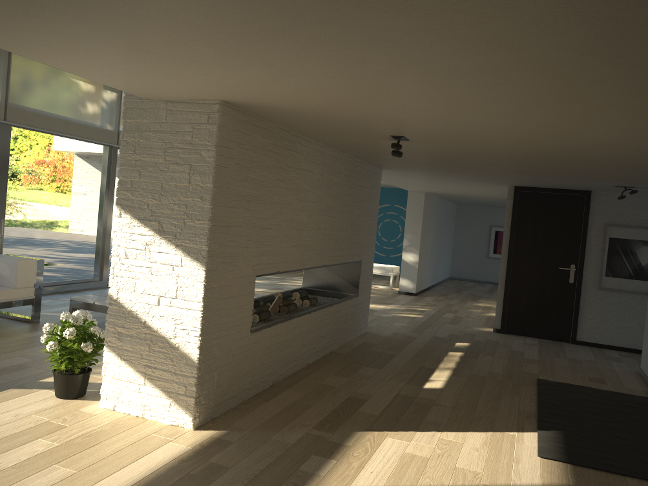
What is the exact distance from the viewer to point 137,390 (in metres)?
3.54

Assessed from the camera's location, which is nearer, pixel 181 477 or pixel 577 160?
pixel 181 477

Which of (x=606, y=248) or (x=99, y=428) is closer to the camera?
(x=99, y=428)

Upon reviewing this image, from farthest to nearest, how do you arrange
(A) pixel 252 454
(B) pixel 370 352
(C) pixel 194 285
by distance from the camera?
(B) pixel 370 352
(C) pixel 194 285
(A) pixel 252 454

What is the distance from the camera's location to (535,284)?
7.46 meters

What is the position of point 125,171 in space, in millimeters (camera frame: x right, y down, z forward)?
(-1235, -445, 3550)

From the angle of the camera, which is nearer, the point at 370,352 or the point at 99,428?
the point at 99,428

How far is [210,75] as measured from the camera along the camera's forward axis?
8.94ft

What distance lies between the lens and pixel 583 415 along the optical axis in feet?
14.2

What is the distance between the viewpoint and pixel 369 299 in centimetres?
686

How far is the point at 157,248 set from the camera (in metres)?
3.48

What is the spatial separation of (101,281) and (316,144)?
196 inches

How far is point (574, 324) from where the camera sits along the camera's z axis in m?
7.26

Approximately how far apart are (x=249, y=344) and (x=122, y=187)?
1.36m

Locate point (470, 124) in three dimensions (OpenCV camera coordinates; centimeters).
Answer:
(87, -70, 338)

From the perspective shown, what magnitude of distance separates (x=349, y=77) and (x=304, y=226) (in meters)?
2.27

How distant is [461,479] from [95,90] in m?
6.96

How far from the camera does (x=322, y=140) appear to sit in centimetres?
469

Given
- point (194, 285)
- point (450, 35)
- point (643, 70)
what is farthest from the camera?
point (194, 285)

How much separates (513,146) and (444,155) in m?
0.94

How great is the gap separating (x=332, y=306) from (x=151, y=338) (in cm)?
239

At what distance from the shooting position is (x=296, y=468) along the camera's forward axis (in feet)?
9.91

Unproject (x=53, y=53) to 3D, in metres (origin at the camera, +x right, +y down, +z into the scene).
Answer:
(-1.21, -0.85, 2.56)
